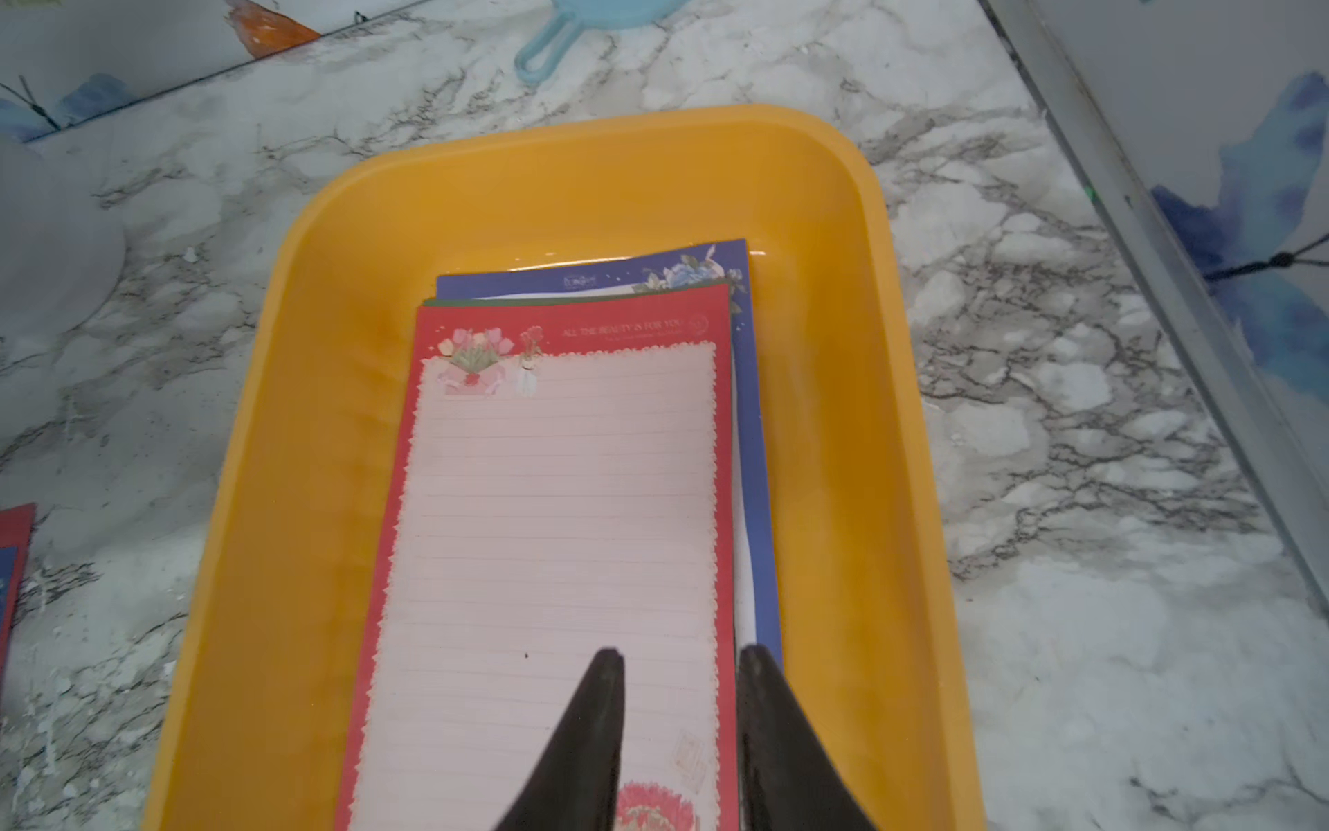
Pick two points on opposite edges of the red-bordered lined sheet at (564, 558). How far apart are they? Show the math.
Physical size ≈ 16.6 cm
Edge pixels: (378, 558), (731, 558)
Size in the image = 731 - 378 = 353 px
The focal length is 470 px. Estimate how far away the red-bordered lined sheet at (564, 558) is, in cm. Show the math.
Depth = focal length · physical size / size in the image = 470 · 16.6 / 353 = 22.1 cm
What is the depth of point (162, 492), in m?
0.256
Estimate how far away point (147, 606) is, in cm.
24.0
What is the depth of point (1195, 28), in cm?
23.2
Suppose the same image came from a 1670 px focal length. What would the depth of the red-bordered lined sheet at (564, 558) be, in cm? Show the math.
Depth = focal length · physical size / size in the image = 1670 · 16.6 / 353 = 78.5 cm
